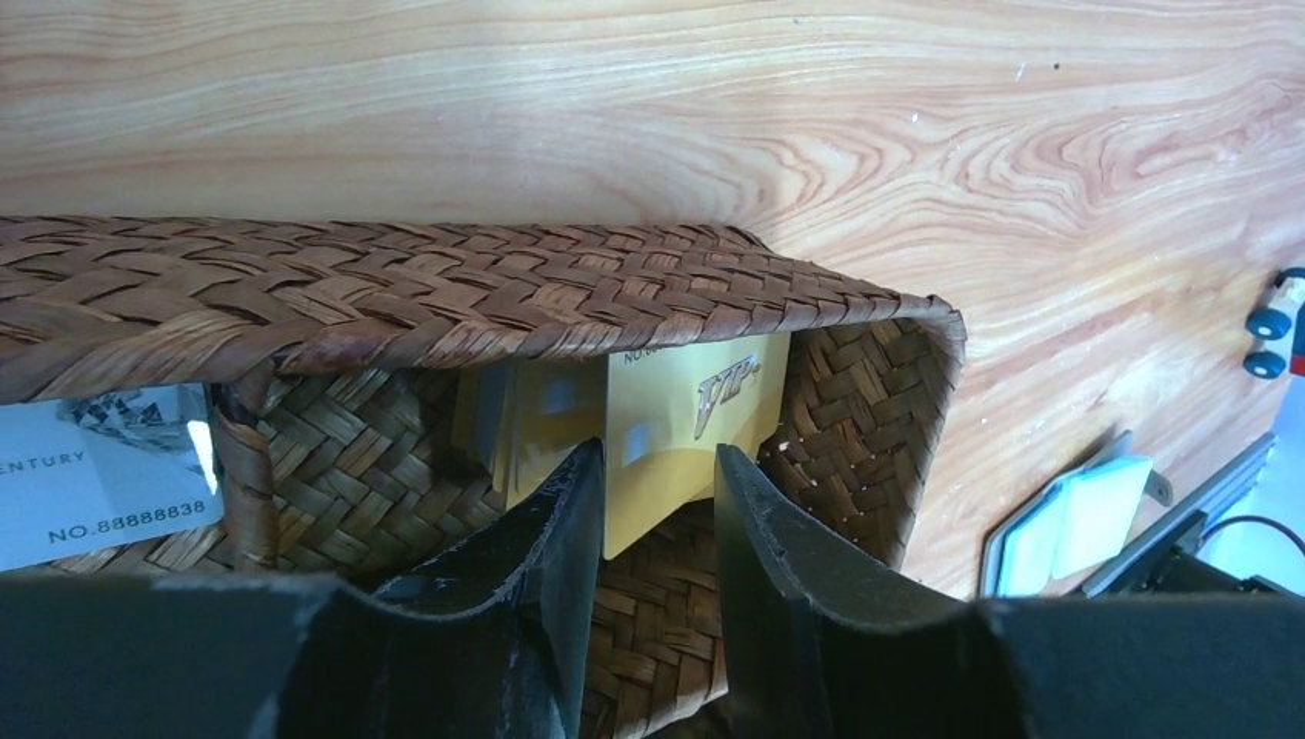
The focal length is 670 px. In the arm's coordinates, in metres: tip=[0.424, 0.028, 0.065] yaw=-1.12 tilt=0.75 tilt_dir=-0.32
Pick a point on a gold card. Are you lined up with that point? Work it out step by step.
Gold card: at (694, 393)
Where the gripper would land if lowered vertically: (639, 439)
Error right in the image ≈ 0.018 m
Error up in the image ≈ 0.006 m
Image right, in the arm's axes = (cos(yaw), sin(yaw)) = (cos(-1.12), sin(-1.12)) = (0.436, -0.900)
Image up, in the arm's axes = (-sin(yaw), cos(yaw)) = (0.900, 0.436)
Move = error right * image right + error up * image up = 0.018 * (0.436, -0.900) + 0.006 * (0.900, 0.436) = (0.013, -0.014) m
Goal = tip + move = (0.424, 0.028) + (0.013, -0.014) = (0.437, 0.014) m
Length of the move = sqrt(0.013^2 + (-0.014)^2) = 0.019 m
Lined up (within 0.02 m)? 0.019 < 0.02, so yes
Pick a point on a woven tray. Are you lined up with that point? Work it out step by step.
Woven tray: at (328, 316)
Where the gripper would land if lowered vertically: (639, 439)
Error right in the image ≈ -0.063 m
Error up in the image ≈ 0.045 m
Image right, in the arm's axes = (cos(yaw), sin(yaw)) = (cos(-1.12), sin(-1.12)) = (0.436, -0.900)
Image up, in the arm's axes = (-sin(yaw), cos(yaw)) = (0.900, 0.436)
Move = error right * image right + error up * image up = -0.063 * (0.436, -0.900) + 0.045 * (0.900, 0.436) = (0.013, 0.076) m
Goal = tip + move = (0.424, 0.028) + (0.013, 0.076) = (0.437, 0.104) m
Length of the move = sqrt(0.013^2 + 0.076^2) = 0.077 m
Lined up (within 0.02 m)? 0.077 >= 0.02, so no
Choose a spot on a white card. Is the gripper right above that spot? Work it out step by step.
White card: at (106, 458)
Where the gripper would land if lowered vertically: (639, 439)
Error right in the image ≈ -0.100 m
Error up in the image ≈ 0.007 m (measured parallel to the ground, though from here the point appears below the landing spot)
Image right, in the arm's axes = (cos(yaw), sin(yaw)) = (cos(-1.12), sin(-1.12)) = (0.436, -0.900)
Image up, in the arm's axes = (-sin(yaw), cos(yaw)) = (0.900, 0.436)
Move = error right * image right + error up * image up = -0.100 * (0.436, -0.900) + 0.007 * (0.900, 0.436) = (-0.037, 0.093) m
Goal = tip + move = (0.424, 0.028) + (-0.037, 0.093) = (0.387, 0.121) m
Length of the move = sqrt((-0.037)^2 + 0.093^2) = 0.100 m
Lined up (within 0.02 m)? 0.100 >= 0.02, so no
